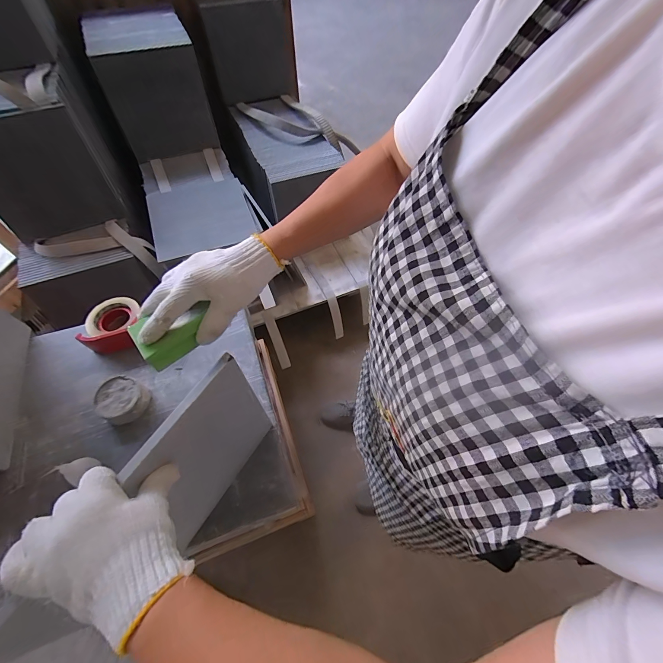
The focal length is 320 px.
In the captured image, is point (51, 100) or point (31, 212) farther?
point (31, 212)

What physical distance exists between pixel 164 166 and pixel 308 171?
530mm

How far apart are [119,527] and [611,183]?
374 millimetres

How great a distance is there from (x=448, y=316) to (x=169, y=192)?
1187mm

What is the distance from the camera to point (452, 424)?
165mm

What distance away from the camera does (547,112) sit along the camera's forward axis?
5.99 inches

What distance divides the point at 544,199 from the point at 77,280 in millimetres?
1197

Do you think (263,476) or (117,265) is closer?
(263,476)

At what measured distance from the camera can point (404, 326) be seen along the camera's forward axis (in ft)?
0.685

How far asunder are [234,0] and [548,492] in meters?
1.765

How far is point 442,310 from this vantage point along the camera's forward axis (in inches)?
6.82

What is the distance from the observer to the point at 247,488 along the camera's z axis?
1.829ft

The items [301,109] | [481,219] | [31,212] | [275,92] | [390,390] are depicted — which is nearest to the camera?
[481,219]

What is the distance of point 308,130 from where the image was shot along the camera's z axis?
131.9 centimetres

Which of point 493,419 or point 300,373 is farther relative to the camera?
point 300,373

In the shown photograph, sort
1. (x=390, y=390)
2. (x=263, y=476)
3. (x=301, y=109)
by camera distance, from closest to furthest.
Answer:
1. (x=390, y=390)
2. (x=263, y=476)
3. (x=301, y=109)

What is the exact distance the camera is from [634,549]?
0.368 ft

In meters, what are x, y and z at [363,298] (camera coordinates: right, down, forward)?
(0.137, -0.142, 1.378)

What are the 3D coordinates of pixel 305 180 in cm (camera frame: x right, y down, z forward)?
(-9.8, -57.1, 120.7)

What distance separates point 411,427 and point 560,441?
85 mm

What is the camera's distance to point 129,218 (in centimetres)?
108.3

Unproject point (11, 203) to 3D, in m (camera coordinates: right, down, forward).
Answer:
(-0.871, -0.349, 0.872)

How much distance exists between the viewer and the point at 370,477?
611 millimetres
